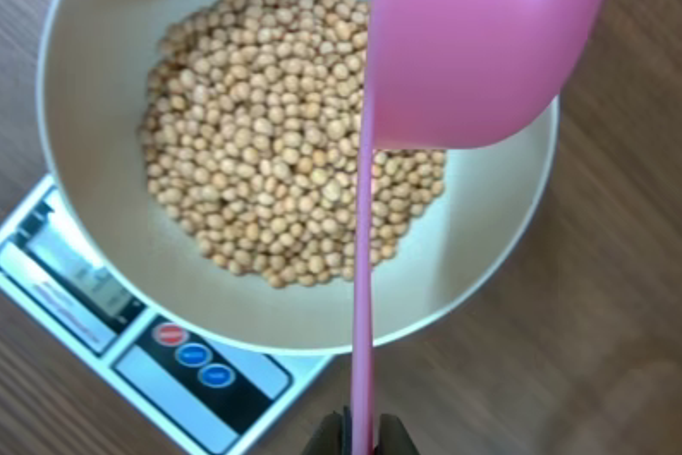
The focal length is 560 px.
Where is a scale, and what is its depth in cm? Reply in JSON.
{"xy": [213, 390], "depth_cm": 25.7}
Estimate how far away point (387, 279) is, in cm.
22.7
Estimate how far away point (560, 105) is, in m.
0.294
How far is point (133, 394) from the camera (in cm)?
25.7
